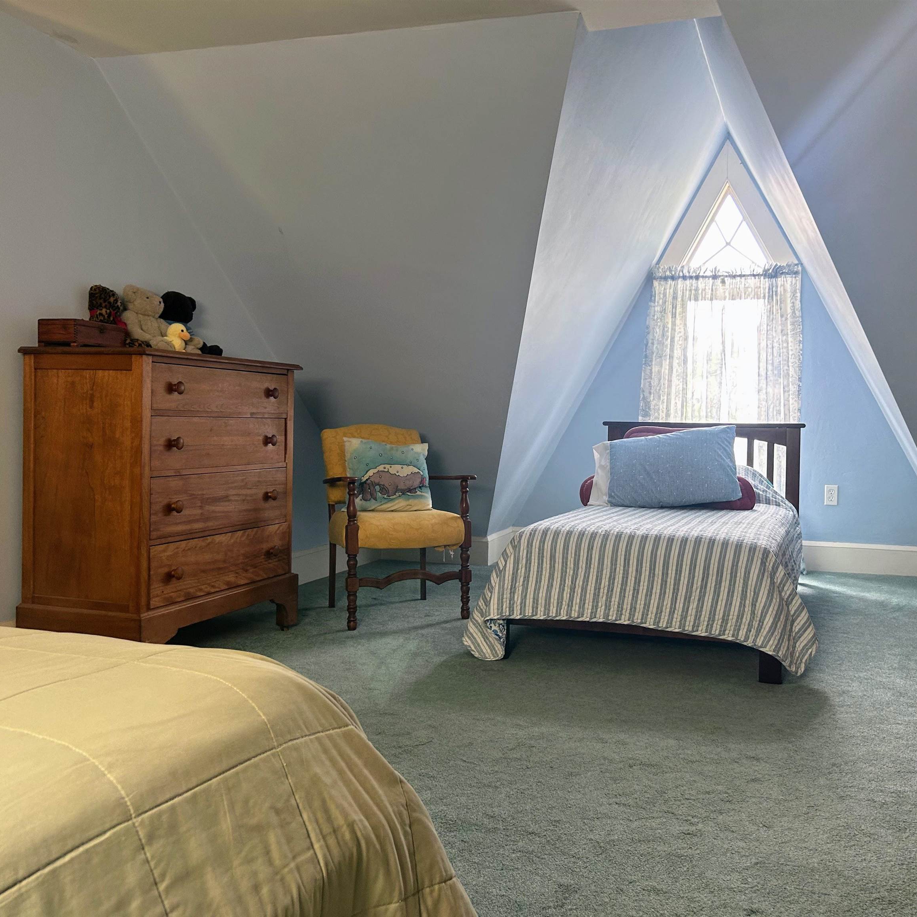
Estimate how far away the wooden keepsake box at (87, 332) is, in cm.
326.0
